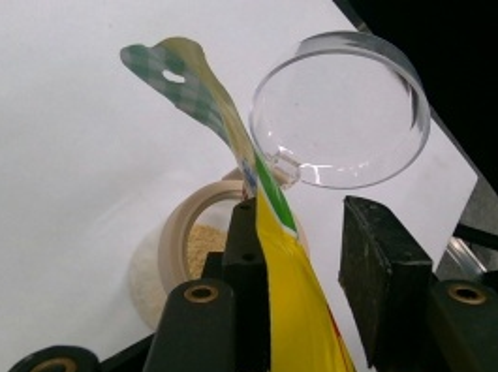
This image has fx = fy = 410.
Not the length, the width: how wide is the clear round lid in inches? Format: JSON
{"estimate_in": 3.0}
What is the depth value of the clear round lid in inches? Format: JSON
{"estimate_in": 7.3}
